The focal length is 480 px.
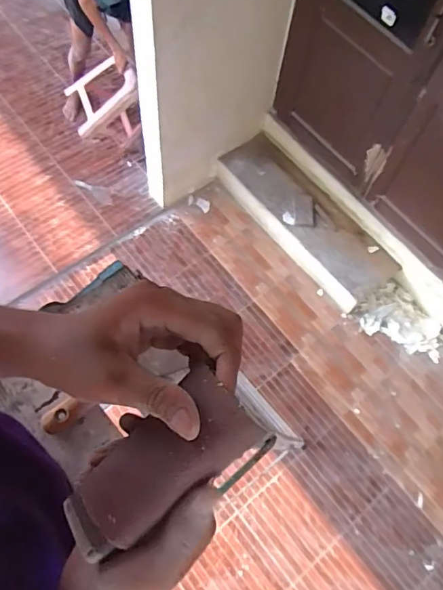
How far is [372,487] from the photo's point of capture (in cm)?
231.4

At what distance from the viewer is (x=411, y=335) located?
262.3cm

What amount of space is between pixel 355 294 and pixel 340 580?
1.376m

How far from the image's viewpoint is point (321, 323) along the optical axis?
2660mm

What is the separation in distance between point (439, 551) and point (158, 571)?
96.21 inches

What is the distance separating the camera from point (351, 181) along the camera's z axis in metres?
2.605

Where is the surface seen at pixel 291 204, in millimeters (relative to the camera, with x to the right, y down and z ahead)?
(401, -516, 2743)

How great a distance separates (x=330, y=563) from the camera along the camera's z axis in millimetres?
2185

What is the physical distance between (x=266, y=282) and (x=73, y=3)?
1.720 meters

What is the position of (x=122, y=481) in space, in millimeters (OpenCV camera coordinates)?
(-53, 99, 253)

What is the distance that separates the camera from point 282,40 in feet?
7.846

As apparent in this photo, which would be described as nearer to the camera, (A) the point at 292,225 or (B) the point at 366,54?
(B) the point at 366,54

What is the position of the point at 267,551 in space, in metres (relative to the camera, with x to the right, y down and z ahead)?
(0.208, 1.160, 2.140)

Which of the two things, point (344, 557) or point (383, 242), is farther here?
point (383, 242)

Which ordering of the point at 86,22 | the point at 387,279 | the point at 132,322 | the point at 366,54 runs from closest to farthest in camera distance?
the point at 132,322 → the point at 366,54 → the point at 86,22 → the point at 387,279

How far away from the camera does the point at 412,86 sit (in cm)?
204.3

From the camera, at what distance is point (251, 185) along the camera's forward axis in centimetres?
279.9

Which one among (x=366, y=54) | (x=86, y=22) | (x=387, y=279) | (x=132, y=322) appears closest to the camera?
(x=132, y=322)

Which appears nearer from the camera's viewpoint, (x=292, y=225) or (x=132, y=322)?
(x=132, y=322)

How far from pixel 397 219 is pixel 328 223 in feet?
1.459

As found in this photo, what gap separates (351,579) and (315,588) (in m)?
0.167

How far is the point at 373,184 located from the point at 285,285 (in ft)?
2.372

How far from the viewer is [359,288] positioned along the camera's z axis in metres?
2.561
